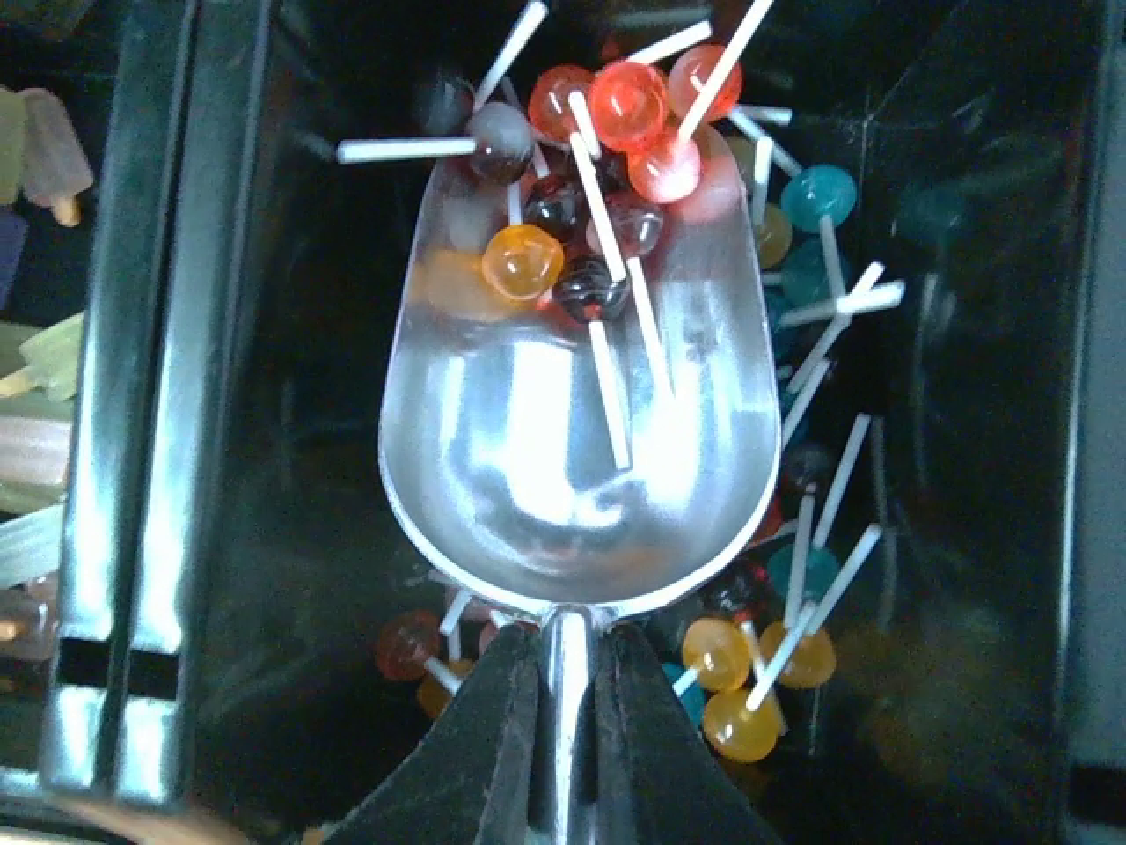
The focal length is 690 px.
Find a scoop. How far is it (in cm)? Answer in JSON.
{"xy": [505, 488], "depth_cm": 10.8}
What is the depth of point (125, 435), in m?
0.09
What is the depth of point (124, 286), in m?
0.09
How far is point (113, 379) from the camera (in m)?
0.09
